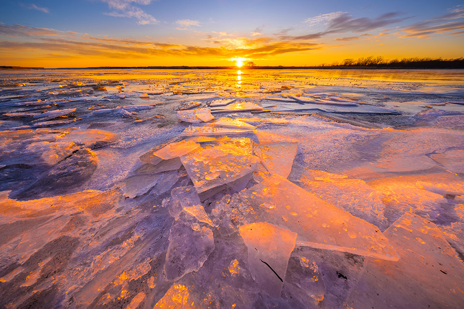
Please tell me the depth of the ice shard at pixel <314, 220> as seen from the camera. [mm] 740 millimeters.
